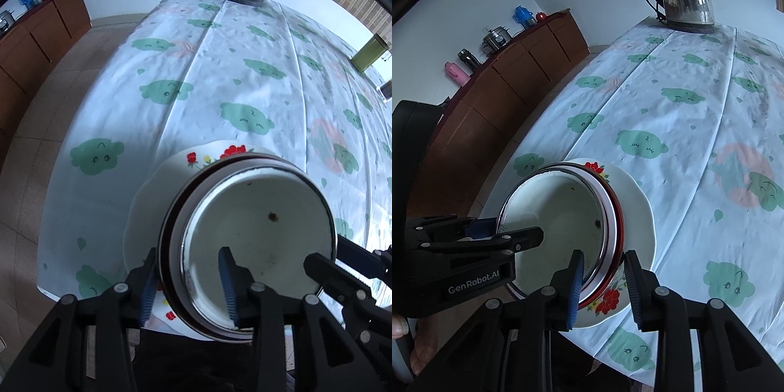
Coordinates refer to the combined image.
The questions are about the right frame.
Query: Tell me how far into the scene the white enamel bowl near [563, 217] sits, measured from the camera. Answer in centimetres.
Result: 17.4 centimetres.
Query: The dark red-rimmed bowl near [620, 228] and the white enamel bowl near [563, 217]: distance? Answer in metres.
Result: 0.071 metres.
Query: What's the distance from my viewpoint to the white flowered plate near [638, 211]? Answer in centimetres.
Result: 16.2 centimetres.
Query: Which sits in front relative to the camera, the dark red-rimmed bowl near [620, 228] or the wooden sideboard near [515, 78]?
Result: The dark red-rimmed bowl.
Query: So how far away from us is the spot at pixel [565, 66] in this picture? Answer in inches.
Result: 72.0 inches.
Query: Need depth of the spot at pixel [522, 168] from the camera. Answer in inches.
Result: 12.0 inches.
